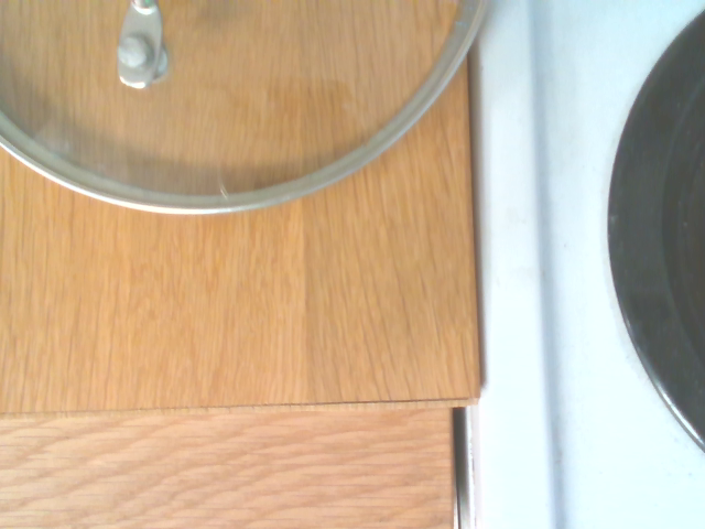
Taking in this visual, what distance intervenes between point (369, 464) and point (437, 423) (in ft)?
0.118

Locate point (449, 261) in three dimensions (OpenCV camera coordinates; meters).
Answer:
(0.042, 0.002, 0.295)

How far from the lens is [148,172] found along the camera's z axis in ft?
0.960

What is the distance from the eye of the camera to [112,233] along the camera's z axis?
298 millimetres

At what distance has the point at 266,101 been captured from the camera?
0.969 ft

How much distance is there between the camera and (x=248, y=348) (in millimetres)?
293

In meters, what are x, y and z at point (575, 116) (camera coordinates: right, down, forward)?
(0.098, -0.063, 0.297)

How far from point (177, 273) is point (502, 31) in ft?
0.593

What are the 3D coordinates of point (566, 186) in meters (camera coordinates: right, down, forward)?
(0.094, -0.031, 0.295)

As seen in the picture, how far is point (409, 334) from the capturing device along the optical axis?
0.292m

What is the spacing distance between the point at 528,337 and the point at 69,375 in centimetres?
20.0

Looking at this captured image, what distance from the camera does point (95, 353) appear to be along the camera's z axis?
11.62 inches

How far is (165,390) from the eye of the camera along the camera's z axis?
293mm

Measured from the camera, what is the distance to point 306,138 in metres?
0.294

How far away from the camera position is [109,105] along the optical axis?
0.295m

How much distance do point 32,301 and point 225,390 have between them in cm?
9.4

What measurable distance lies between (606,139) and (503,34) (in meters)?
0.065
